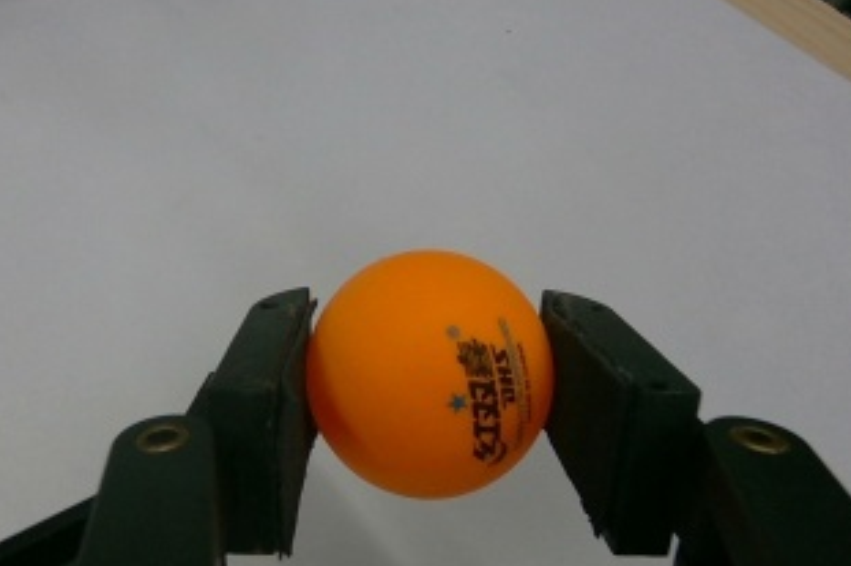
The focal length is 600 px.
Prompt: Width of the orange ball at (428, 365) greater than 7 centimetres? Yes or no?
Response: No

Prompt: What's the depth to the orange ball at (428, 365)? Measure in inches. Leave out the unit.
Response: 2.9

